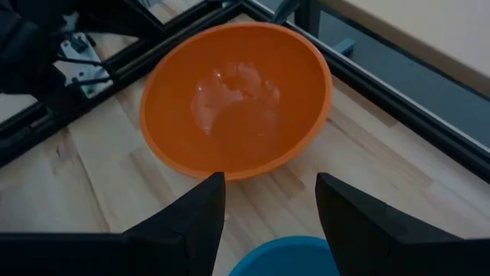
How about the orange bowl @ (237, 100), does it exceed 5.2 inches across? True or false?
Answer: true
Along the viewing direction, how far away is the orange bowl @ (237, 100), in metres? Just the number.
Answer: 0.369
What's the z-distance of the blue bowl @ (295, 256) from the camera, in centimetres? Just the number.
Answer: 23.2
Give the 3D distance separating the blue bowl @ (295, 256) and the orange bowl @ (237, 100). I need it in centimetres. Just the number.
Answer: 22.4
